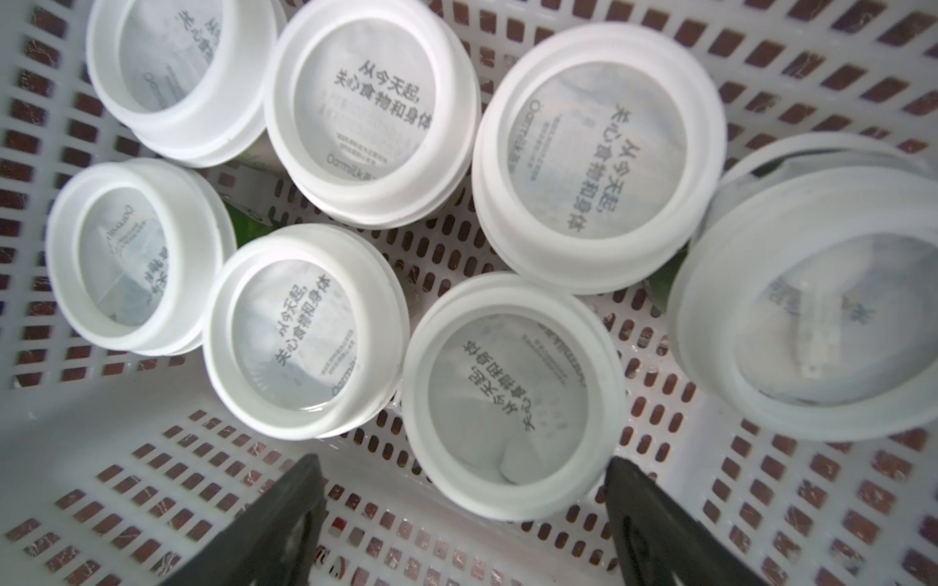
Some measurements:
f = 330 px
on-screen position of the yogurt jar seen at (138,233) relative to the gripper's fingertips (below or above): Above
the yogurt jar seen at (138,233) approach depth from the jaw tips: 0.06 meters
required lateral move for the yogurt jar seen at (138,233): Left
